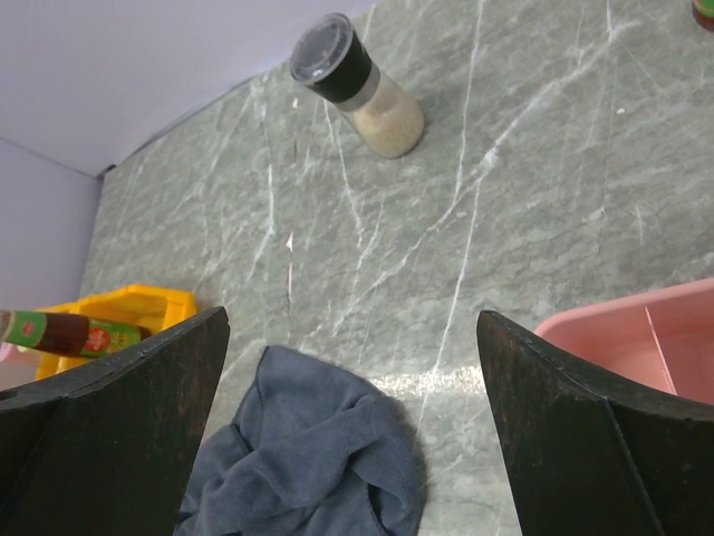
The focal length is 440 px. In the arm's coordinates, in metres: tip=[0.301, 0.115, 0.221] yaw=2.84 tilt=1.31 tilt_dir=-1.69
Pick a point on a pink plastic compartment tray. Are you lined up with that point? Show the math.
Pink plastic compartment tray: at (616, 337)
Where the gripper would land, going straight down: (532, 381)
Offset right in the picture: about 0.061 m
Offset up in the picture: about 0.018 m
Picture right, in the arm's axes = (cos(yaw), sin(yaw)) = (cos(2.84), sin(2.84)) = (-0.955, 0.297)
Picture up, in the arm's axes = (-sin(yaw), cos(yaw)) = (-0.297, -0.955)
Move = offset right * picture right + offset up * picture up = 0.061 * (-0.955, 0.297) + 0.018 * (-0.297, -0.955) = (-0.064, 0.001) m
Target = tip + move = (0.301, 0.115) + (-0.064, 0.001) = (0.237, 0.116) m
Distance to move = sqrt((-0.064)^2 + 0.001^2) = 0.064 m
Lined up (within 0.02 m)? 0.064 >= 0.02, so no
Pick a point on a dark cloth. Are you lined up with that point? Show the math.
Dark cloth: at (314, 457)
Where the gripper would land, going straight down: (532, 381)
Offset right in the picture: about -0.170 m
Offset up in the picture: about -0.052 m
Picture right, in the arm's axes = (cos(yaw), sin(yaw)) = (cos(2.84), sin(2.84)) = (-0.955, 0.297)
Picture up, in the arm's axes = (-sin(yaw), cos(yaw)) = (-0.297, -0.955)
Move = offset right * picture right + offset up * picture up = -0.170 * (-0.955, 0.297) + (-0.052) * (-0.297, -0.955) = (0.178, -0.001) m
Target = tip + move = (0.301, 0.115) + (0.178, -0.001) = (0.479, 0.114) m
Distance to move = sqrt(0.178^2 + (-0.001)^2) = 0.178 m
Lined up (within 0.02 m)? 0.178 >= 0.02, so no
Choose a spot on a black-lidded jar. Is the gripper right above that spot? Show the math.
Black-lidded jar: at (330, 61)
Where the gripper would land, going straight down: (532, 381)
Offset right in the picture: about -0.081 m
Offset up in the picture: about 0.230 m
Picture right, in the arm's axes = (cos(yaw), sin(yaw)) = (cos(2.84), sin(2.84)) = (-0.955, 0.297)
Picture up, in the arm's axes = (-sin(yaw), cos(yaw)) = (-0.297, -0.955)
Move = offset right * picture right + offset up * picture up = -0.081 * (-0.955, 0.297) + 0.230 * (-0.297, -0.955) = (0.009, -0.244) m
Target = tip + move = (0.301, 0.115) + (0.009, -0.244) = (0.310, -0.129) m
Distance to move = sqrt(0.009^2 + (-0.244)^2) = 0.244 m
Lined up (within 0.02 m)? 0.244 >= 0.02, so no
